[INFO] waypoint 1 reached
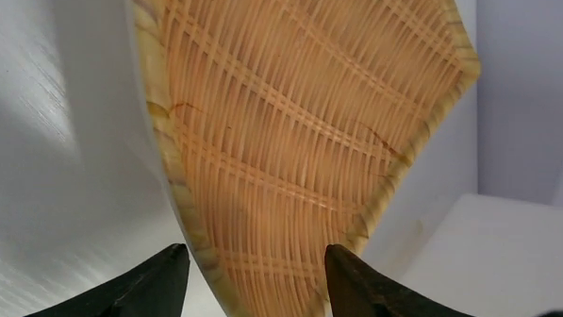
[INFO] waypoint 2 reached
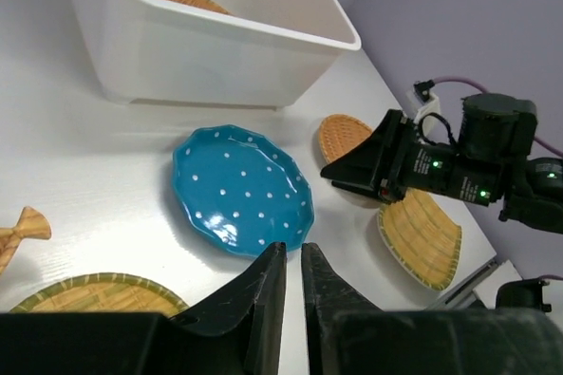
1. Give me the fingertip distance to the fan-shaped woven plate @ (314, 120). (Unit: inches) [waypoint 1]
From the end effector fingertips to the fan-shaped woven plate @ (314, 120) it is 3.3 inches.
